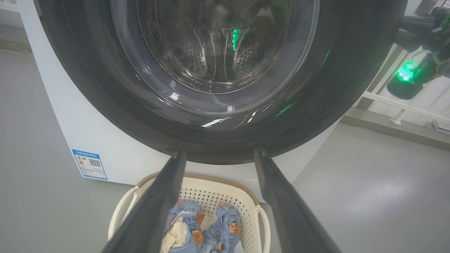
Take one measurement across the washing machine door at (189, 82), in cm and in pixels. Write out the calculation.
Physical size ≈ 47.1 cm
Edges: (73, 82), (370, 82)
Apparent size = 370 − 73 = 297 px
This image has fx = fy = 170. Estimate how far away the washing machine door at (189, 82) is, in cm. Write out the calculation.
Depth = focal length × physical size / apparent size = 170 × 47.1 / 297 = 27.0 cm
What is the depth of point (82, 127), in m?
0.367
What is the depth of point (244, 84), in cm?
35.3
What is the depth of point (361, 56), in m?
0.235
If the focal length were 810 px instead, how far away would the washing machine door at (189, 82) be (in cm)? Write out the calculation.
Depth = focal length × physical size / apparent size = 810 × 47.1 / 297 = 128.5 cm
